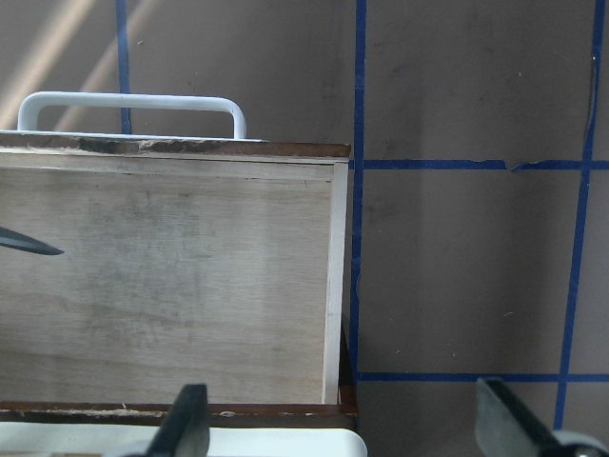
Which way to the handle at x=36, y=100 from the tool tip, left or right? left
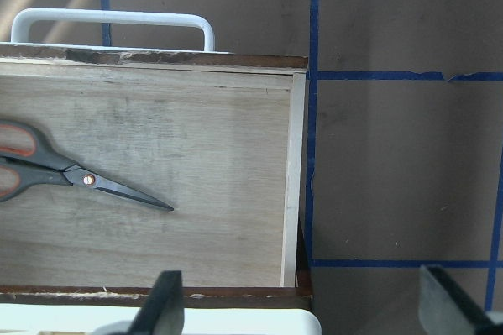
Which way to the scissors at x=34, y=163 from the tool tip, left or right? left
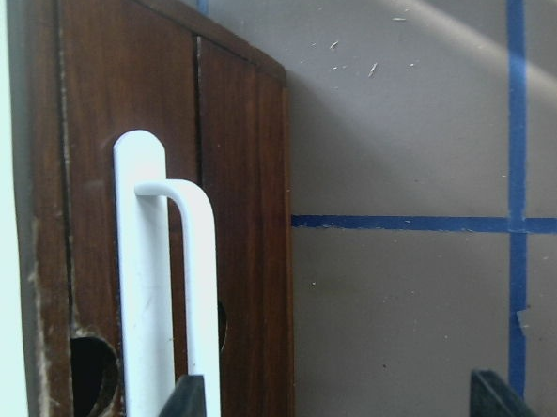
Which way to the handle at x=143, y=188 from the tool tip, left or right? left
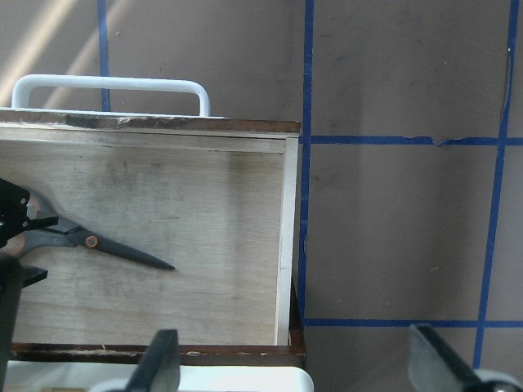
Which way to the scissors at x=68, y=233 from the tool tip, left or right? left
